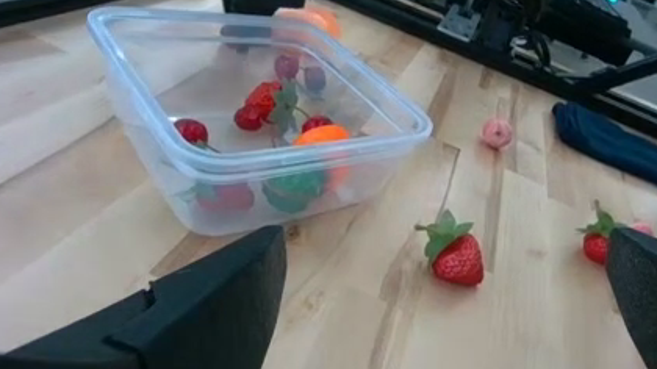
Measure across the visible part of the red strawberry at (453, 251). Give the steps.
Actual size ≈ 4.9 cm
Edge pixels: (440, 217), (466, 285)
Apparent size = √((466 − 440)² + (285 − 217)²) = 73 px
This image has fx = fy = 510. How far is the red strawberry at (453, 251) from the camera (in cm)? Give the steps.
Distance = focal length × actual size ÷ apparent size = 510 × 4.9 ÷ 73 = 34.2 cm
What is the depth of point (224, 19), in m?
0.406
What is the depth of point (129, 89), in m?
0.285
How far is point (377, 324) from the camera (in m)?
0.300
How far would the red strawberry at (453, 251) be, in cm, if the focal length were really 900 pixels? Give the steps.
Distance = focal length × actual size ÷ apparent size = 900 × 4.9 ÷ 73 = 60.4 cm
